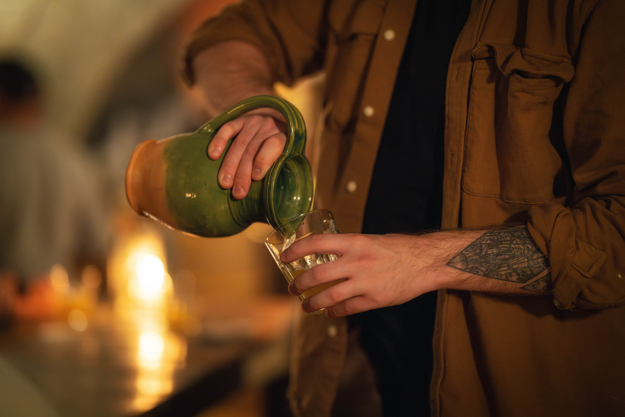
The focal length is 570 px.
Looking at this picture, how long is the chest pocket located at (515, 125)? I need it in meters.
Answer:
0.160 meters.
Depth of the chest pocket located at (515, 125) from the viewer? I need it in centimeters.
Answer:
57.9 centimeters.
